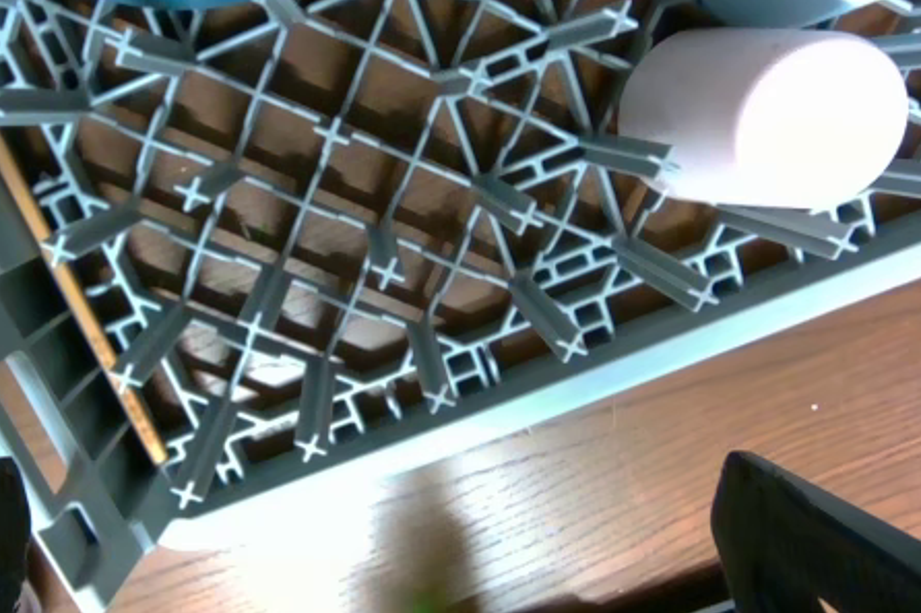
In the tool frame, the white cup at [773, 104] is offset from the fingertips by 0.129 meters to the right, 0.030 meters up and 0.148 meters forward.
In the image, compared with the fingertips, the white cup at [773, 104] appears higher.
